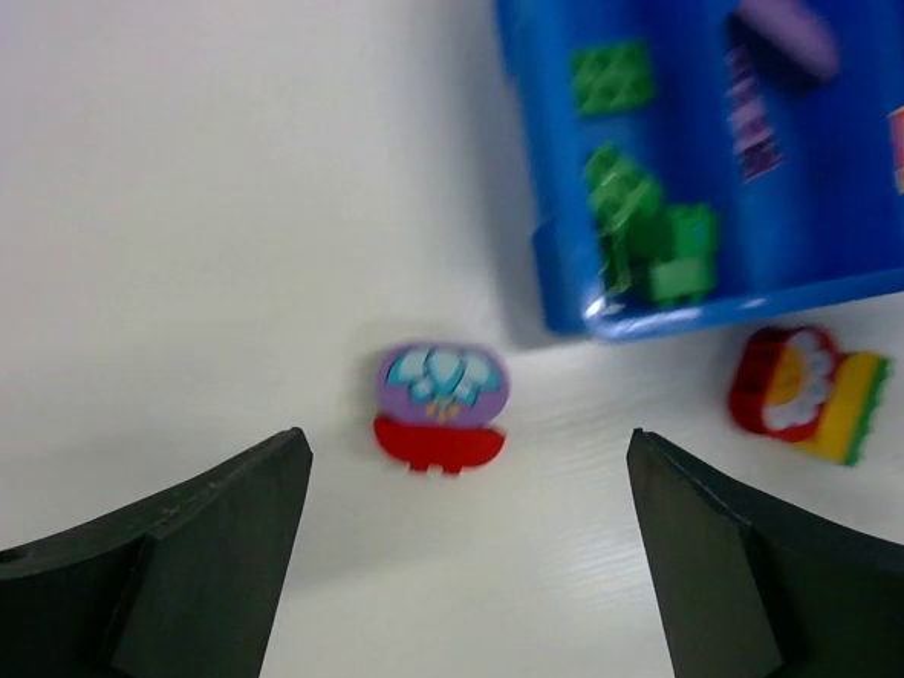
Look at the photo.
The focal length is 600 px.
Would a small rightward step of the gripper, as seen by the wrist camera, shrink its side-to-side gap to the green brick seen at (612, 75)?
Yes.
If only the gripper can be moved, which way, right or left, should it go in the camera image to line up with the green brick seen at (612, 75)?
Right.
